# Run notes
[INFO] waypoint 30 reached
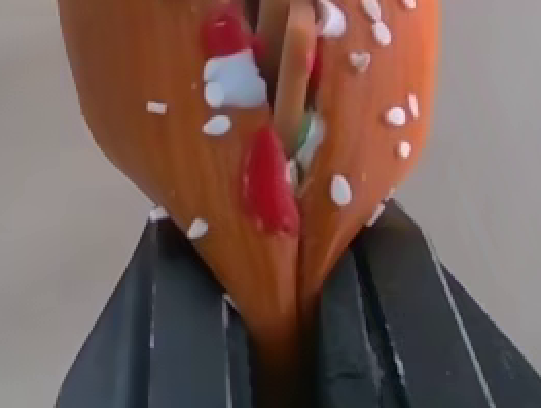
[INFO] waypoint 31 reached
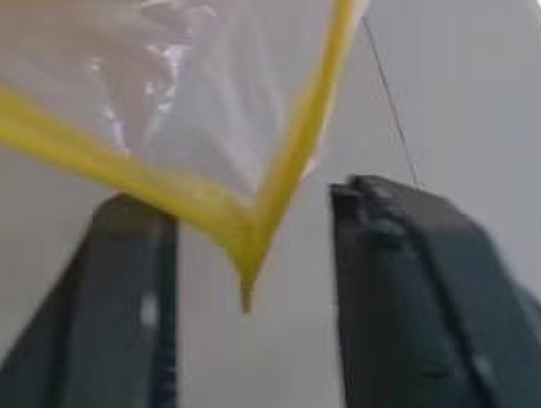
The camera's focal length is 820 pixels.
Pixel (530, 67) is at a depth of 273 mm.
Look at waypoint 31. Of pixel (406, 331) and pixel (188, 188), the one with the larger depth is pixel (188, 188).
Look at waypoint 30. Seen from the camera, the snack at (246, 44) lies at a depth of 74 mm.
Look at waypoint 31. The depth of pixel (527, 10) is 278 mm.
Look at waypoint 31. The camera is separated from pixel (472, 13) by 252 mm.
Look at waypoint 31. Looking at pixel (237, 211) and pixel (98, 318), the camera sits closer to pixel (98, 318).
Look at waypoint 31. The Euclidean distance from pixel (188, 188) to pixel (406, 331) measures 34 mm.
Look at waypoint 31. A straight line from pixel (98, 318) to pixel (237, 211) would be 32 mm long.
